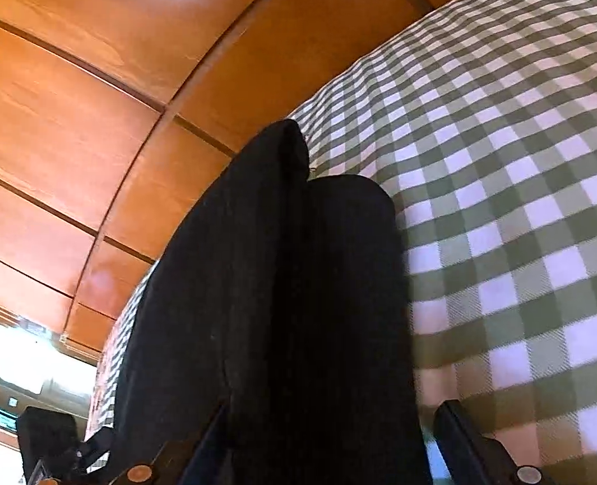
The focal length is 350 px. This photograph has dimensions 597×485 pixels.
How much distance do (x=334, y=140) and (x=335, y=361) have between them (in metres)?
0.22

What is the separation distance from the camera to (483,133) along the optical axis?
6.42 inches

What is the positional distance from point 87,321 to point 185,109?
917mm

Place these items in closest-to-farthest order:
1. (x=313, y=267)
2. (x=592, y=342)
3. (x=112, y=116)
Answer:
1. (x=592, y=342)
2. (x=313, y=267)
3. (x=112, y=116)

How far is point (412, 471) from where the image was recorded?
91mm

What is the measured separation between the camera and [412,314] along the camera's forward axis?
13.3 cm

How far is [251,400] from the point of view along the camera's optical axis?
0.356 ft

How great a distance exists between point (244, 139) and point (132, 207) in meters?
0.29

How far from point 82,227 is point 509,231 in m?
0.84

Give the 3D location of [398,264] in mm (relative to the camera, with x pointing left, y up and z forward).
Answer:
(-44, -9, 149)

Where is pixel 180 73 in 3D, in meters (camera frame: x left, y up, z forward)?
(0.179, 0.261, 0.457)

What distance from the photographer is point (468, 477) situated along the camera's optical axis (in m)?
0.07

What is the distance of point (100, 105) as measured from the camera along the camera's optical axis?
484 mm

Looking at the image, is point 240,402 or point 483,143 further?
point 483,143

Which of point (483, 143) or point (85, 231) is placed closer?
point (483, 143)

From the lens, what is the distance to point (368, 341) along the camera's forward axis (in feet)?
0.41

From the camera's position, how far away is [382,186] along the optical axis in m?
0.20

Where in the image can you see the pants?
[301,324]
